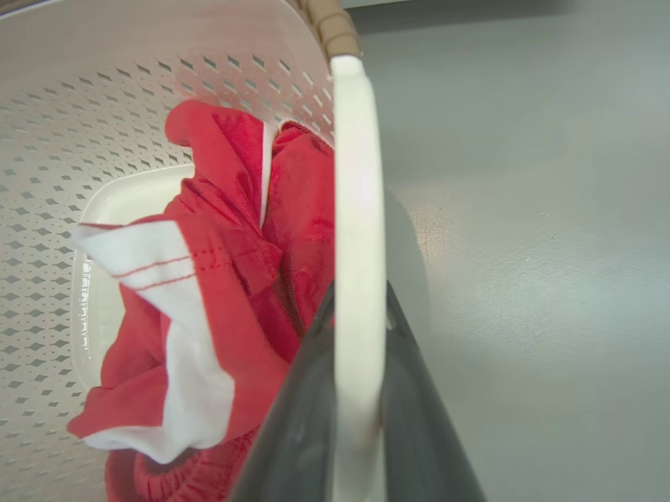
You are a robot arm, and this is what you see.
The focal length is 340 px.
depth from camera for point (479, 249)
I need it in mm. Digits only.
227
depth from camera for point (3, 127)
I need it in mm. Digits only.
229
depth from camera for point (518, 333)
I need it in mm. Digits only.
209
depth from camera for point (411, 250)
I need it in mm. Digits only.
240
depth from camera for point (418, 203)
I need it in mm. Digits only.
244
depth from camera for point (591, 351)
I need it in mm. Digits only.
193
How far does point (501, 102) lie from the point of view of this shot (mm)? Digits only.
240
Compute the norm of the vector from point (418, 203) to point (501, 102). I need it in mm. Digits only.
93
